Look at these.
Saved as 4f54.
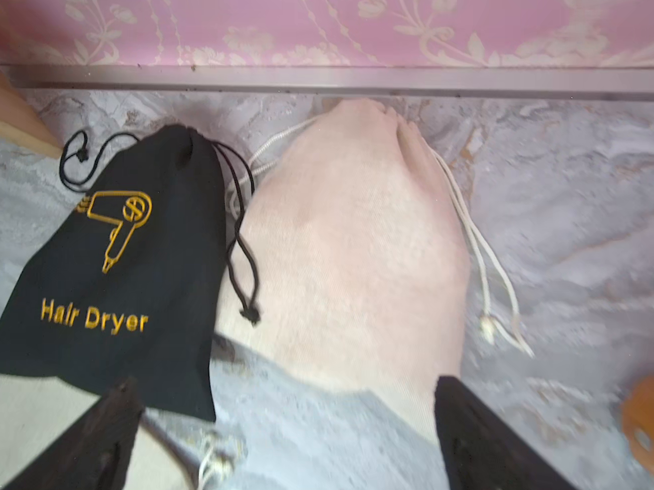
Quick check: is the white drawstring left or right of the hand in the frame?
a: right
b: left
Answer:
a: right
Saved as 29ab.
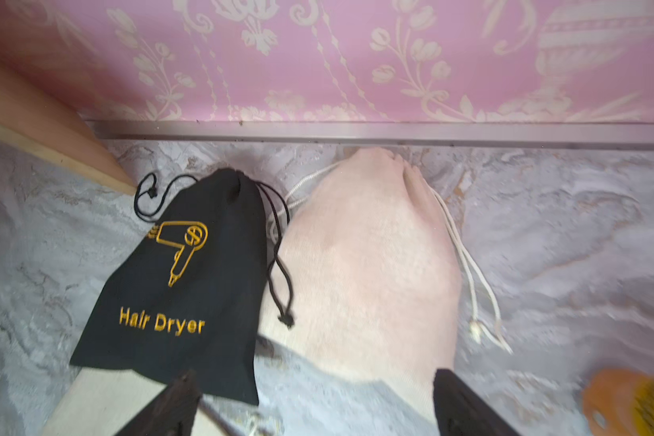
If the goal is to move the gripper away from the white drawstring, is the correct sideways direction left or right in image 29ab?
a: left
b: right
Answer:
a: left
